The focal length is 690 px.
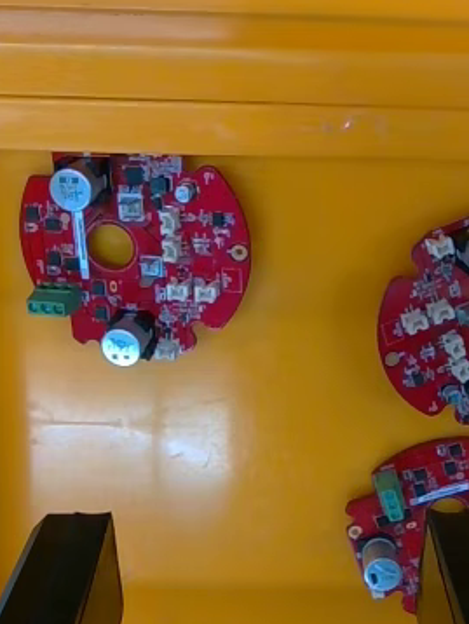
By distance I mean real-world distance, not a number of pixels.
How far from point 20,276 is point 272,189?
0.109 metres

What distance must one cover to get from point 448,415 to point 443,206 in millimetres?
96

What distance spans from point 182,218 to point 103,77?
7.9cm

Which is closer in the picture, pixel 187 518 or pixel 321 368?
pixel 321 368

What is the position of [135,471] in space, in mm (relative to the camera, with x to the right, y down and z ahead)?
(-44, 70, 324)

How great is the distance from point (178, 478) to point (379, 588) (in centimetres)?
10.0

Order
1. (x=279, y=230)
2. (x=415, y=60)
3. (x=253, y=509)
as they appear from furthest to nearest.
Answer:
(x=253, y=509)
(x=279, y=230)
(x=415, y=60)

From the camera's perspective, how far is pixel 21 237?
0.887 ft

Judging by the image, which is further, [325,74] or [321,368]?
[321,368]

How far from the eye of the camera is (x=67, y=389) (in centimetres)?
30.5

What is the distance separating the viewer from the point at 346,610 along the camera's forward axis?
357 millimetres

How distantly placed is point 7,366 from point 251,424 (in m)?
0.107

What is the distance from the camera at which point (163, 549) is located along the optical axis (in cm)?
34.5

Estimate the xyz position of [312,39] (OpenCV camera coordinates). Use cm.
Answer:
(2.4, -8.3, 19.8)

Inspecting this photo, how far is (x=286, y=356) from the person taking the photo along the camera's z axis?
0.292 metres

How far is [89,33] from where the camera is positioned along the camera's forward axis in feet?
0.671

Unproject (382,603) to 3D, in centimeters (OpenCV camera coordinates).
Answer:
(7.3, 14.1, 35.4)

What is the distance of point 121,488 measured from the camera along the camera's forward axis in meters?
0.329

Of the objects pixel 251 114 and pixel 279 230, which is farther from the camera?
pixel 279 230

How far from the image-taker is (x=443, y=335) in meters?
0.269

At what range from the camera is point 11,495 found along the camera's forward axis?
13.16 inches

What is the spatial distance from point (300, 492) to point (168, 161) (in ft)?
0.548

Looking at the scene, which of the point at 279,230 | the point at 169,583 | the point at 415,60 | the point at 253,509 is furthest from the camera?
the point at 169,583
